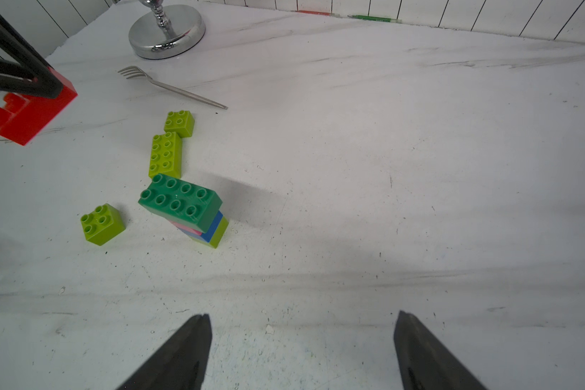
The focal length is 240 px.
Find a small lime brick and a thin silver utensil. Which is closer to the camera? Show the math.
Small lime brick: at (103, 224), depth ~ 26.7 cm
Thin silver utensil: at (131, 71), depth ~ 43.7 cm
Depths: 26.7 < 43.7
Answer: small lime brick
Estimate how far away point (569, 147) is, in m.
0.290
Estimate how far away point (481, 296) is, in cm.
22.1
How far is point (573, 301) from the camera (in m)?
0.214
